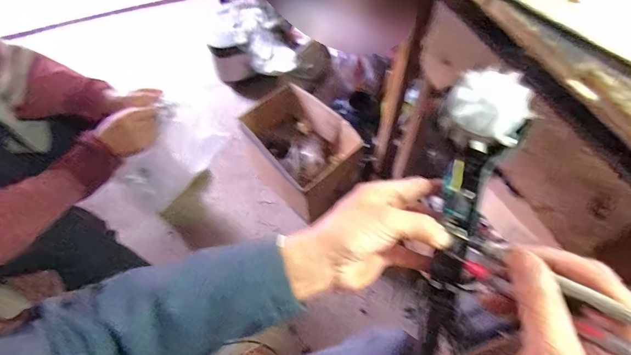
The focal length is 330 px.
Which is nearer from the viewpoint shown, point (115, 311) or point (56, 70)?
point (115, 311)

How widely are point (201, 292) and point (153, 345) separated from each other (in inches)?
2.26

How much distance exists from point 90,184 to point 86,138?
0.310 ft

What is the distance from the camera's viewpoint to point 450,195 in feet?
0.99

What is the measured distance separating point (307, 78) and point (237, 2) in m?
0.46

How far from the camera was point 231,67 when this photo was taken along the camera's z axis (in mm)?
1412

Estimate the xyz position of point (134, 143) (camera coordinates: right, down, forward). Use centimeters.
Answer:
(-37.9, -7.0, 69.6)

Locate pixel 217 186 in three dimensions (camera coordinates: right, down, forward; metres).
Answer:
(-0.371, 0.034, 1.257)

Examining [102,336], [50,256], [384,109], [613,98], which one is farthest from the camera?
[384,109]

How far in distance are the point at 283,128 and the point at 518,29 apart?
0.97m

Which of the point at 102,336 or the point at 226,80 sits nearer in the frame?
the point at 102,336

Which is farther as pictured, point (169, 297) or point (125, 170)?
point (125, 170)

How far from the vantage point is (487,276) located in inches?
9.96

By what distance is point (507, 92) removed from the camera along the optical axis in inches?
10.81

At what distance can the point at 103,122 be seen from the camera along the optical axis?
65.9 cm

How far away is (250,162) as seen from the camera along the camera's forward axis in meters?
1.28

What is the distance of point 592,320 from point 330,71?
1.21m

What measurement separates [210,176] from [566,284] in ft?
3.76

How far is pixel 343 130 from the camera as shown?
1.07 meters

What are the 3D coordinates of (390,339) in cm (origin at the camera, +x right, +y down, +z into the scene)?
(11.0, 23.5, 48.5)

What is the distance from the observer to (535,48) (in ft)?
1.17

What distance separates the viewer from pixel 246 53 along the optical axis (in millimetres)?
1330

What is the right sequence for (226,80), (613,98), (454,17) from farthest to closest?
(226,80)
(454,17)
(613,98)
